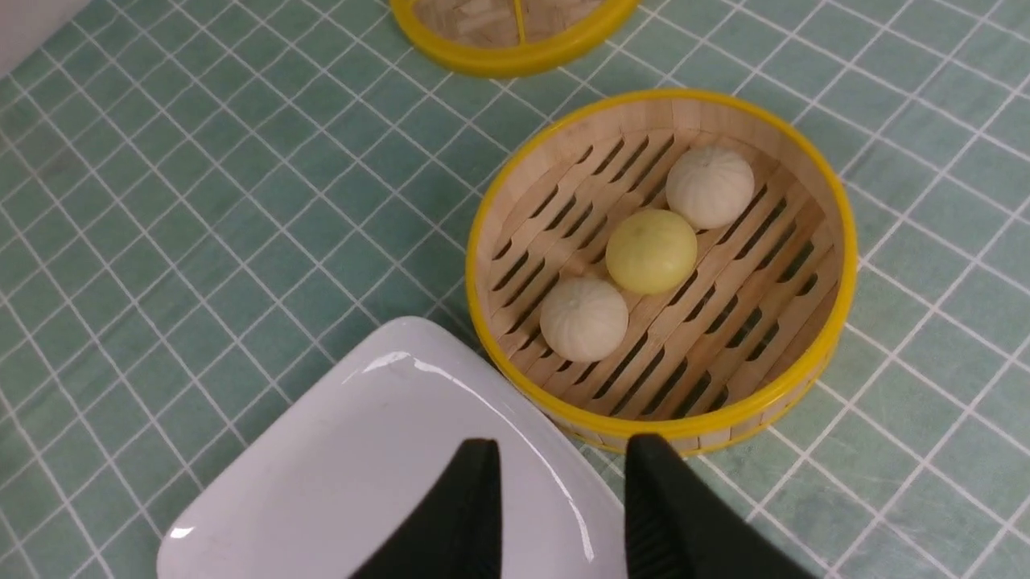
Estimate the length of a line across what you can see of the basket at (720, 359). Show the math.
Actual span: about 22.1 cm
Edges: (532, 400), (799, 134)
Span in the image = sqrt((799 - 532)^2 + (400 - 134)^2) = 377 px
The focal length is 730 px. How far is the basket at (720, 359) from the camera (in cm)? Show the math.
Distance = focal length * actual span / span in the image = 730 * 22.1 / 377 = 42.8 cm
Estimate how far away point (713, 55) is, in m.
0.545
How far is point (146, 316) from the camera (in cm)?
56.4
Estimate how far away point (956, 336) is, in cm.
42.7
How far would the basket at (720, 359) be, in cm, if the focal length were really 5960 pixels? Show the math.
Distance = focal length * actual span / span in the image = 5960 * 22.1 / 377 = 349.4 cm
